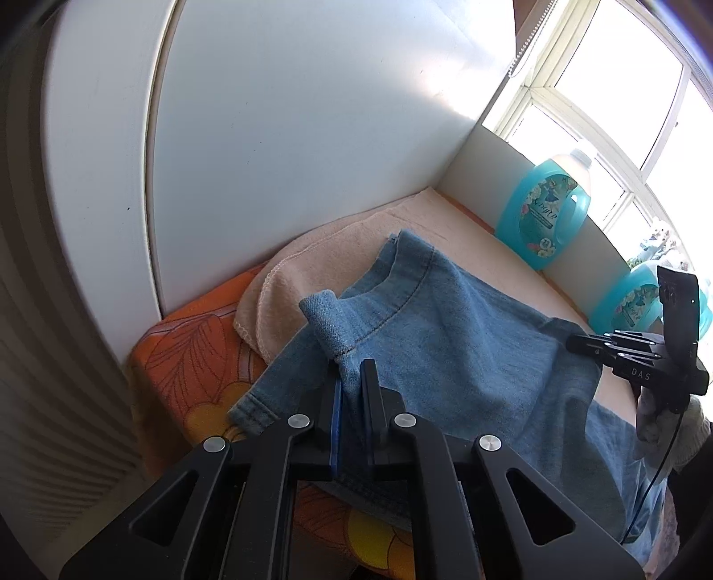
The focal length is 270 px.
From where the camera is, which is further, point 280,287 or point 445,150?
point 445,150

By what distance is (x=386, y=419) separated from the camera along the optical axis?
81mm

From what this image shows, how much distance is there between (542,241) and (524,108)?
950 millimetres

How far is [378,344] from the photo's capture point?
0.148 meters

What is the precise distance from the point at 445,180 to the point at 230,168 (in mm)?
563

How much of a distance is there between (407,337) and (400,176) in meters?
0.245

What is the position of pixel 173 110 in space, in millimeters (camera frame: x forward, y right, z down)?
(64, -63, -64)

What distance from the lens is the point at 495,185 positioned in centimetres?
50.5

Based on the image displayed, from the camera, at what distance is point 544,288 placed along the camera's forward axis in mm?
423

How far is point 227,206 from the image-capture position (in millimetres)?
127

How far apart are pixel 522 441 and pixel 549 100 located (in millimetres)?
1406

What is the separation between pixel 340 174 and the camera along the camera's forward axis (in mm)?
205

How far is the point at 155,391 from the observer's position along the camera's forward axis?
3.98 inches

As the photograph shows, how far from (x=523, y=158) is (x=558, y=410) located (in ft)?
1.681

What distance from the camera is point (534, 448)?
15.1 centimetres

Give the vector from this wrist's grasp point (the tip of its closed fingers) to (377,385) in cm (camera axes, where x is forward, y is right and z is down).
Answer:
(-3.0, 1.0, 0.0)

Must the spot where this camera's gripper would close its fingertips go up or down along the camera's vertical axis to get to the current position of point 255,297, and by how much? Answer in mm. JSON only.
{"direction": "up", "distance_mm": 32}

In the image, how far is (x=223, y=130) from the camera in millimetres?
91

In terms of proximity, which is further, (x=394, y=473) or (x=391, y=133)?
(x=391, y=133)

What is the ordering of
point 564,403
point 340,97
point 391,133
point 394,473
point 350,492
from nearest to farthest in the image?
point 394,473 → point 350,492 → point 340,97 → point 564,403 → point 391,133

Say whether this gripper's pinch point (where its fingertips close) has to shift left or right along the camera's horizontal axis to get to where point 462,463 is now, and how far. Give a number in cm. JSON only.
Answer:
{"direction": "right", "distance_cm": 3.2}

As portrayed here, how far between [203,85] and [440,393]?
0.598ft

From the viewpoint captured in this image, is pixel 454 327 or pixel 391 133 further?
pixel 391 133

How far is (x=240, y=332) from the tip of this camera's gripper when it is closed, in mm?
61

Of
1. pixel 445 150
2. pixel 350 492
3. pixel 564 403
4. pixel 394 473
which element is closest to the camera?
pixel 394 473

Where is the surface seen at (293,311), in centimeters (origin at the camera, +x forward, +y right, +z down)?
(15.5, -3.4, 1.0)

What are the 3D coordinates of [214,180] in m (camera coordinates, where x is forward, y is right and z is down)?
(0.107, -0.064, -0.052)
